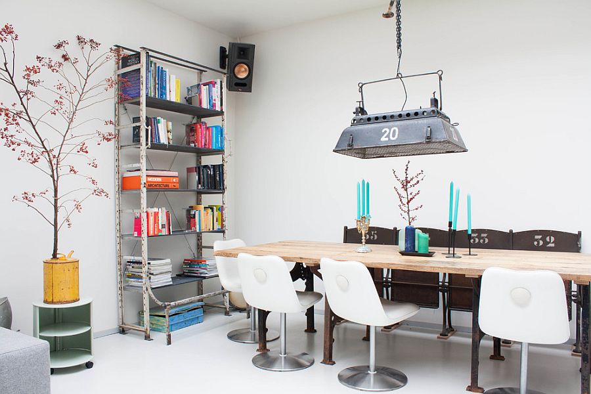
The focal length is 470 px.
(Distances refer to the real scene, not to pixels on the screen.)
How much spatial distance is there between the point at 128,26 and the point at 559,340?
13.9 ft

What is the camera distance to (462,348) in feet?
12.5

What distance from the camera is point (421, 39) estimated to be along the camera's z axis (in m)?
4.51

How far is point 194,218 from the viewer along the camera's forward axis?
4590 millimetres

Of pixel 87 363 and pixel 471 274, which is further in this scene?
pixel 87 363

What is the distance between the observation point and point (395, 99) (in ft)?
15.3

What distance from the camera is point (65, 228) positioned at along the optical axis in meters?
3.84

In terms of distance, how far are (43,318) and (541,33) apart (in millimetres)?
4642

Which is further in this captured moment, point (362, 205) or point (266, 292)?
point (362, 205)

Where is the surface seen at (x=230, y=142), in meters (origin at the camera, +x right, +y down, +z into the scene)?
(-0.74, -0.61, 5.23)

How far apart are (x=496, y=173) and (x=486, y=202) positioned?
0.28m

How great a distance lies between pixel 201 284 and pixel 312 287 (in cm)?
137

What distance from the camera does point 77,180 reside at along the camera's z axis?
3.94 metres

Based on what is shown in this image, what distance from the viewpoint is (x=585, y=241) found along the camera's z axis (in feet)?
12.5

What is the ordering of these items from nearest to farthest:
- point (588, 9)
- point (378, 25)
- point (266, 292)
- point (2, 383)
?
point (2, 383) → point (266, 292) → point (588, 9) → point (378, 25)

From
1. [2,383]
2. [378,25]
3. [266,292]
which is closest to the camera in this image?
[2,383]

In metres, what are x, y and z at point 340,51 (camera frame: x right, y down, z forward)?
(0.48, -1.56, 5.00)

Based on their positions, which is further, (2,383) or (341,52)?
(341,52)

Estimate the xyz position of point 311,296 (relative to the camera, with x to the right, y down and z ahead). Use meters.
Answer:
(0.12, 0.75, 3.51)

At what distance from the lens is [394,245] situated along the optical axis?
400 cm

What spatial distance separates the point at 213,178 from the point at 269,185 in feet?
2.89

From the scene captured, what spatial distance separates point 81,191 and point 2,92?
0.96 meters

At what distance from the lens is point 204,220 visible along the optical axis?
4648 millimetres
